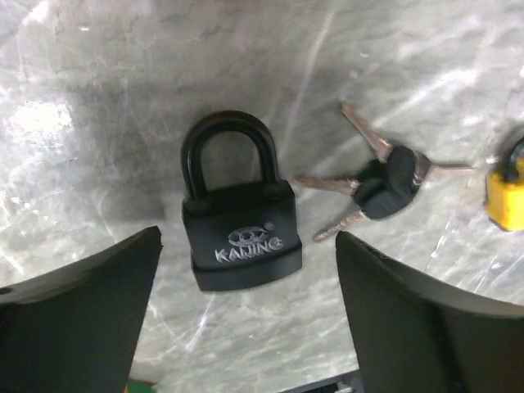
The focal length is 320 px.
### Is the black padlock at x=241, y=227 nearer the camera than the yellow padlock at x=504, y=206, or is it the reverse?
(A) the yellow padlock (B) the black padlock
(B) the black padlock

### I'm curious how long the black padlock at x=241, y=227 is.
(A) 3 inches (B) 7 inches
(A) 3 inches

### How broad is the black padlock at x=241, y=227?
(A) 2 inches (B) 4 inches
(A) 2 inches

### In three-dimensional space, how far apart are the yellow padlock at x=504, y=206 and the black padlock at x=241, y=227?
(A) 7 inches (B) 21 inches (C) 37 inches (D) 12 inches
(A) 7 inches

